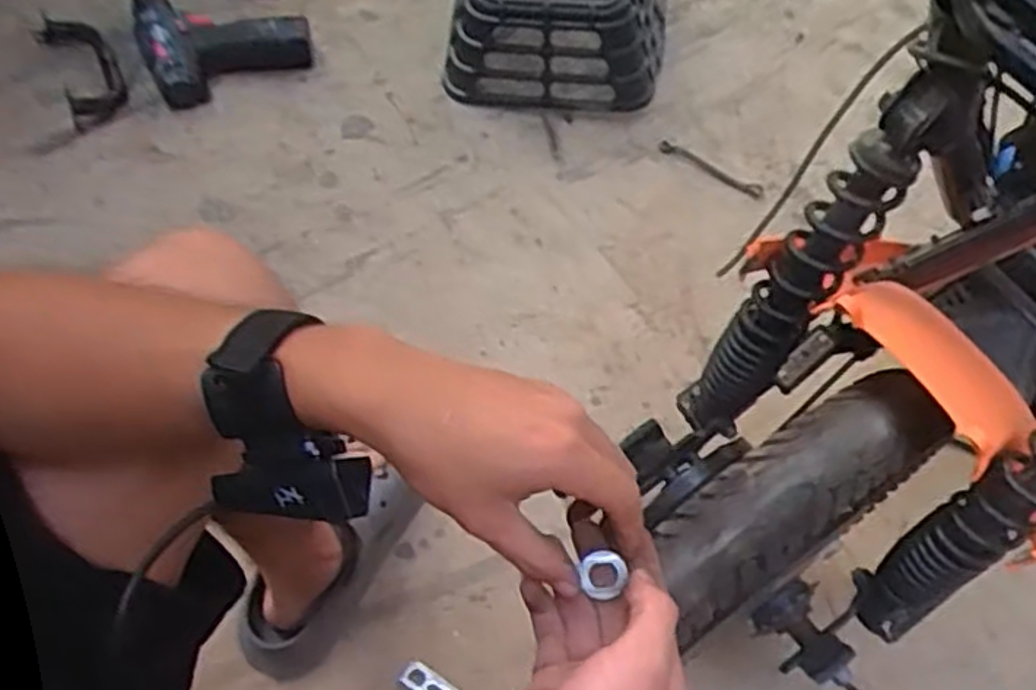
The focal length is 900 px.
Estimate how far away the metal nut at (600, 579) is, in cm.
44.2
